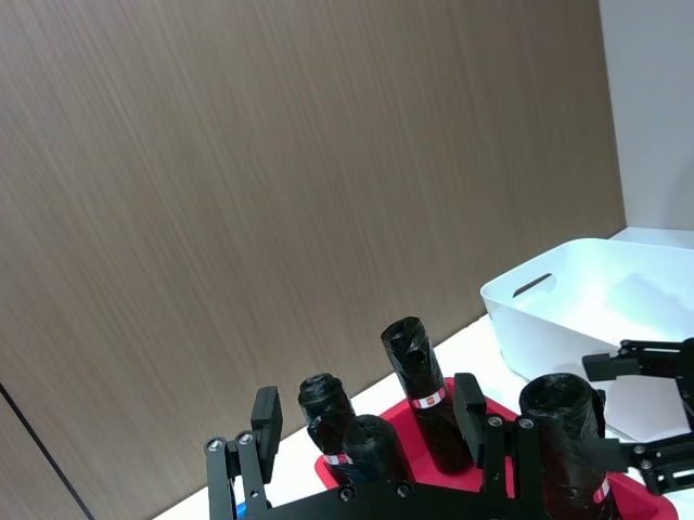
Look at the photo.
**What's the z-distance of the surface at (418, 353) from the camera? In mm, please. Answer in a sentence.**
From the lens, the surface at (418, 353) is about 400 millimeters away.

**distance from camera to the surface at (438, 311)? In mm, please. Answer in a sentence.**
The surface at (438, 311) is at a depth of 671 millimeters.

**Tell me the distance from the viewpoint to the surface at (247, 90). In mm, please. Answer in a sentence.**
The surface at (247, 90) lies at roughly 502 millimeters from the camera.

